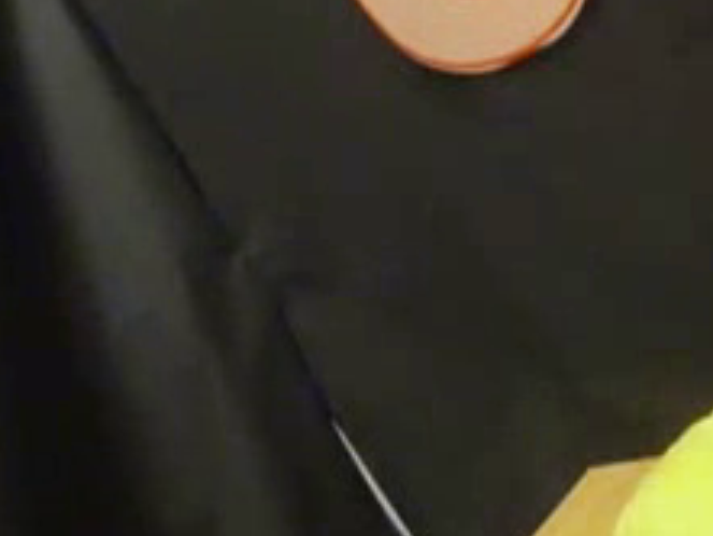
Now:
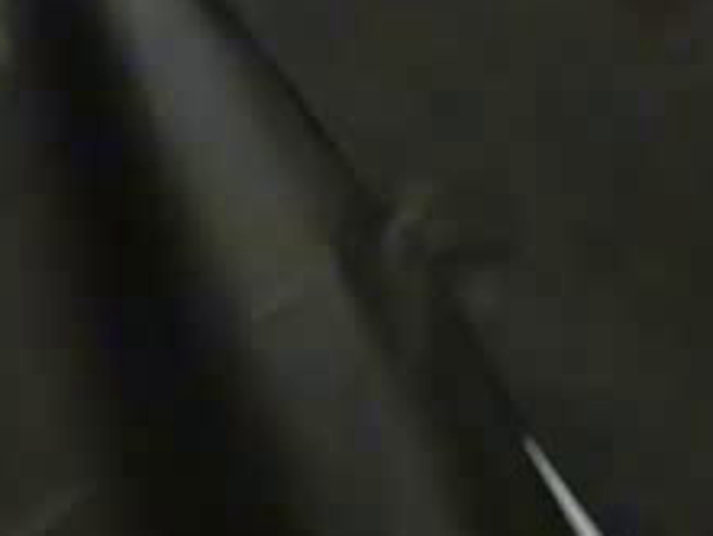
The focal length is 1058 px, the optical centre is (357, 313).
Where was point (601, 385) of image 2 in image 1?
[398, 394]
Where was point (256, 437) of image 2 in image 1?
[106, 416]
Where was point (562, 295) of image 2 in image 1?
[370, 317]
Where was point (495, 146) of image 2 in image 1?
[322, 192]
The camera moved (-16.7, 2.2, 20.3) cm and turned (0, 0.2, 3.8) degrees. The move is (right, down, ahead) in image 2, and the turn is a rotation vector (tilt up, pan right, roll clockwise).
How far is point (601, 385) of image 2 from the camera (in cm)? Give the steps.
Match in image 1: (398, 394)
Lens distortion: too large to triangulate
Estimated depth ≈ 90.2 cm
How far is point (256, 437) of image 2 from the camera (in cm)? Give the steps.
Match in image 1: (106, 416)
Lens distortion: too large to triangulate
Estimated depth ≈ 83.6 cm
